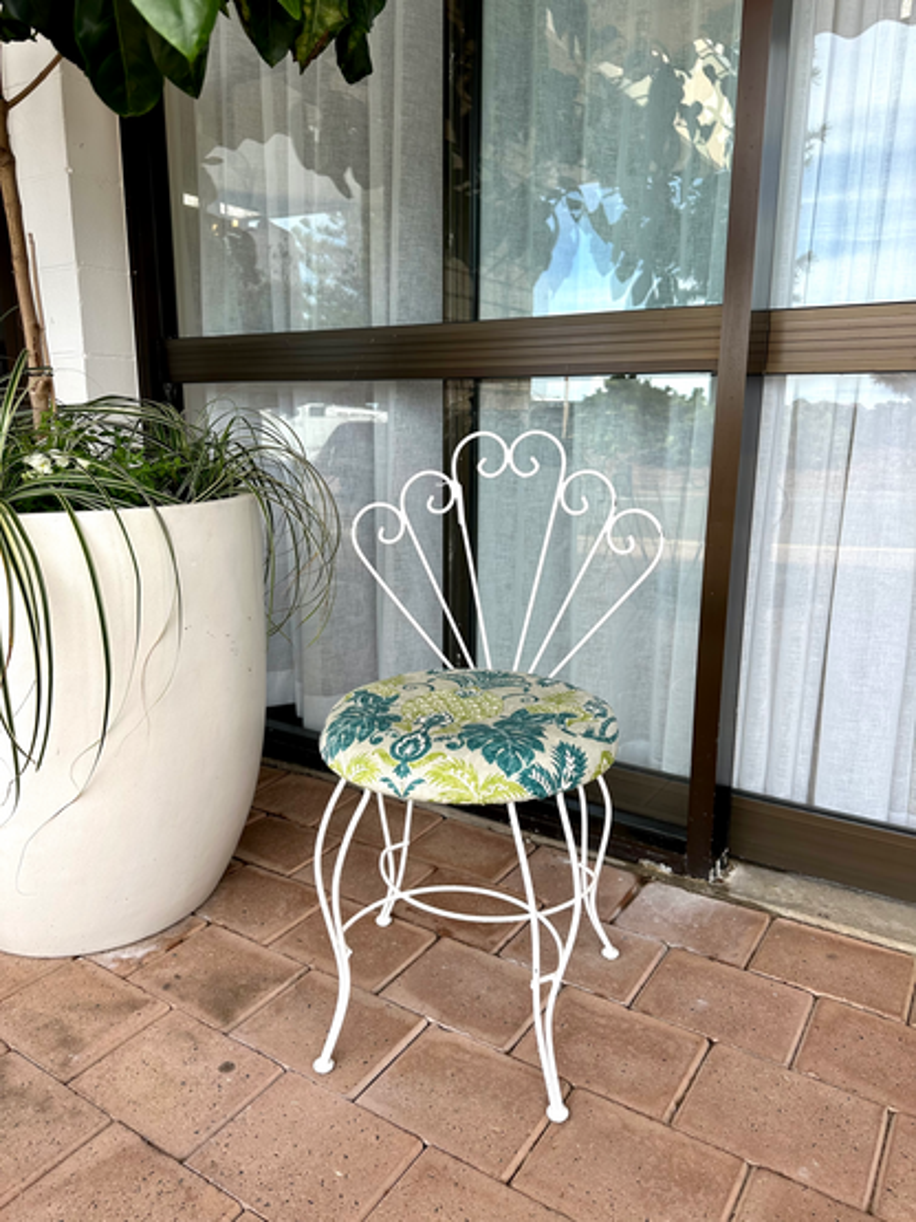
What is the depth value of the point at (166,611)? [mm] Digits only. 1455
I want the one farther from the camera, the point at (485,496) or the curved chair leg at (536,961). point at (485,496)
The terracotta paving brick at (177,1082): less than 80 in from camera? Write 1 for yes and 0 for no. 1
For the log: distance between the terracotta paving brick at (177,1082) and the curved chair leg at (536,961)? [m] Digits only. 0.457
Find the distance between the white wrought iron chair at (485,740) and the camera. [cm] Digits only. 128.8
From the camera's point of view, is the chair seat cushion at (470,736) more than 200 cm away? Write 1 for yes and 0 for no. 0
